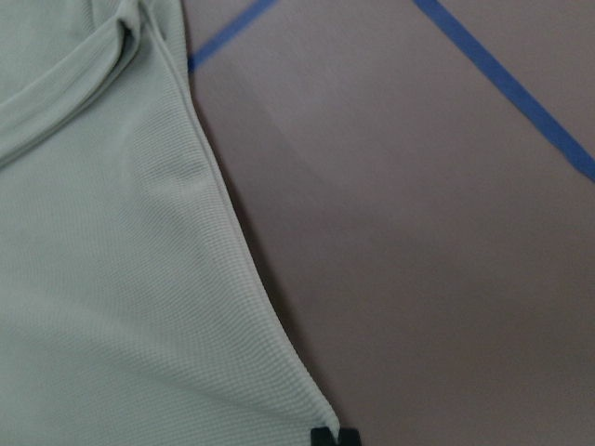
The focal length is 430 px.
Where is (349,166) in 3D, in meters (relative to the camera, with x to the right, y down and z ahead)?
(0.029, -0.031, 0.245)

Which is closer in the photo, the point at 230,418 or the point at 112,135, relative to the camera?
the point at 230,418

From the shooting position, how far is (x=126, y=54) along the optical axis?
26.3 cm

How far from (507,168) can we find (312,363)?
151 mm

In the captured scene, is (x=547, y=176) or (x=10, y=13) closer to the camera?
(x=547, y=176)

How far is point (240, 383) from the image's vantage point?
192 mm

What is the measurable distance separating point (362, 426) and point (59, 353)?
0.584ft

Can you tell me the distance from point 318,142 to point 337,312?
0.097m

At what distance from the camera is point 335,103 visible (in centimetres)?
24.9

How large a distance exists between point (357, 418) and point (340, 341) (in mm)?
42

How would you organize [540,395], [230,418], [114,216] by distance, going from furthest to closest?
[114,216], [540,395], [230,418]

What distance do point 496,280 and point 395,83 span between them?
12.3cm

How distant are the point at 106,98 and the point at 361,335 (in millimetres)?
207

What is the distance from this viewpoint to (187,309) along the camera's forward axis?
222 millimetres

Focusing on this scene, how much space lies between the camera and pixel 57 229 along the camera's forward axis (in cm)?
26.0

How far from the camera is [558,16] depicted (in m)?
0.238

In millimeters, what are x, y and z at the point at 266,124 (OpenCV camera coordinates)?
(-19, -57, 252)

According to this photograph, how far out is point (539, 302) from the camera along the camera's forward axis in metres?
0.228

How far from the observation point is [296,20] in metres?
0.255

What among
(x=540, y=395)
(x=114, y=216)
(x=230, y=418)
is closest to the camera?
(x=230, y=418)

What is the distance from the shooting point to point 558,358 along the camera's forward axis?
0.738ft

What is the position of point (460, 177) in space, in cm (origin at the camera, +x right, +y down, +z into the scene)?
(8.9, -2.4, 23.7)

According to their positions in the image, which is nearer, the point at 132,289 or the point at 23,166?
the point at 132,289
